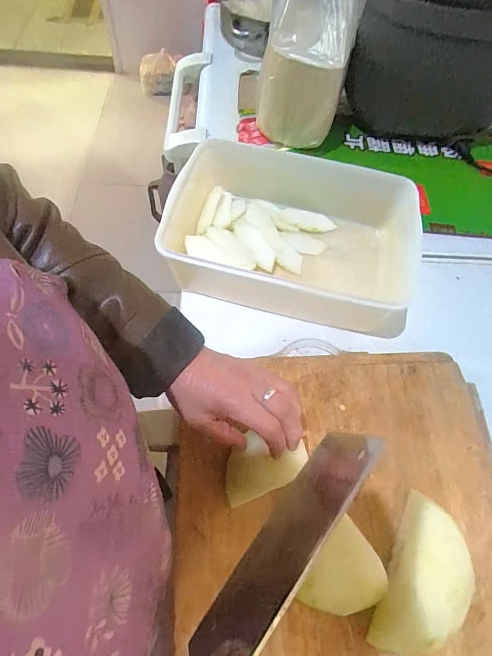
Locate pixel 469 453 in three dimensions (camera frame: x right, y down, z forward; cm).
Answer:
(24.1, 13.5, 40.8)

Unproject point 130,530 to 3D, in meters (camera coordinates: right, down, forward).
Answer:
(-0.056, 0.098, 0.184)

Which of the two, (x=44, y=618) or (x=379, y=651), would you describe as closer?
(x=44, y=618)

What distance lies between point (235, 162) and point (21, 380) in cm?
47.3

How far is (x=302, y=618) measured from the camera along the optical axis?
334mm

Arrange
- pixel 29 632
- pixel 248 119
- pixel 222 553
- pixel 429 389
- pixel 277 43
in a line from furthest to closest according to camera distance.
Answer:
1. pixel 248 119
2. pixel 277 43
3. pixel 429 389
4. pixel 222 553
5. pixel 29 632

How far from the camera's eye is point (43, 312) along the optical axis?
181 millimetres

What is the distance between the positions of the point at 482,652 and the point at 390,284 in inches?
16.39

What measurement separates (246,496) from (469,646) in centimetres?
23.5

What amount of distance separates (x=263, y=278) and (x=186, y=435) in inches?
7.58

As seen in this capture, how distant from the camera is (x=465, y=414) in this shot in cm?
42.9

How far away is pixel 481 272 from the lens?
59.3 centimetres

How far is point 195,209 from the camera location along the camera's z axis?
58.5 centimetres

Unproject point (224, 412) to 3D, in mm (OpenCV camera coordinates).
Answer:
(-18, 72, 321)

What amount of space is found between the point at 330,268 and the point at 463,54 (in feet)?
1.492

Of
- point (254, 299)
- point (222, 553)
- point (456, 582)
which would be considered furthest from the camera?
point (254, 299)

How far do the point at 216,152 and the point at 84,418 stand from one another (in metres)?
0.463

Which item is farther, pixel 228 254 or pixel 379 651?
pixel 228 254

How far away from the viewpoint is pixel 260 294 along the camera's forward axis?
524 mm

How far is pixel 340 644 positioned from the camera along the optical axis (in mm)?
330

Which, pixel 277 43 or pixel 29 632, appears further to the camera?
pixel 277 43

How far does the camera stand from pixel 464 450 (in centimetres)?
41.0

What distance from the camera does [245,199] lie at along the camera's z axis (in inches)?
23.26
